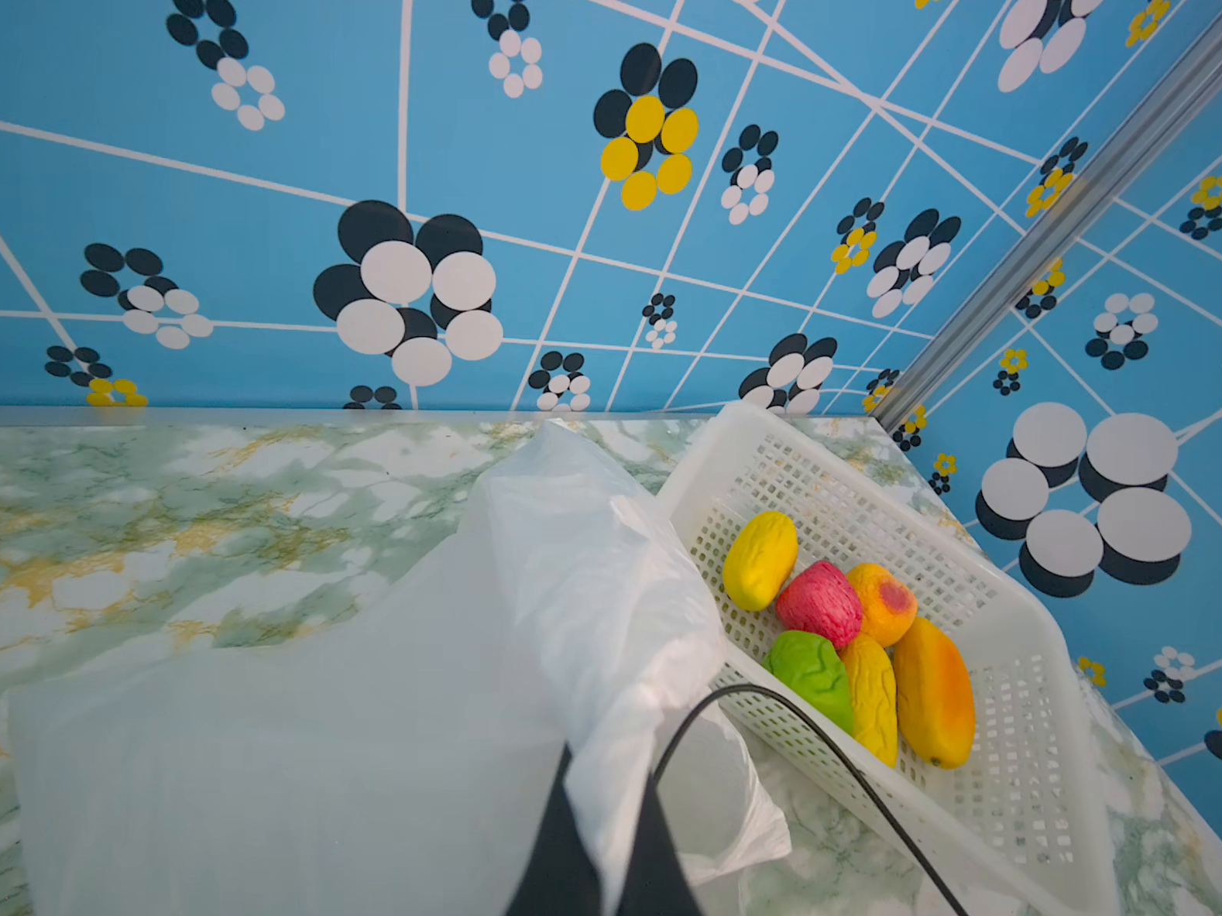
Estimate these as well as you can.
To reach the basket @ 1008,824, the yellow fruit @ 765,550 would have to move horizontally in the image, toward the right.
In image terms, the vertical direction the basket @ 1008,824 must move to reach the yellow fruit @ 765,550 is up.
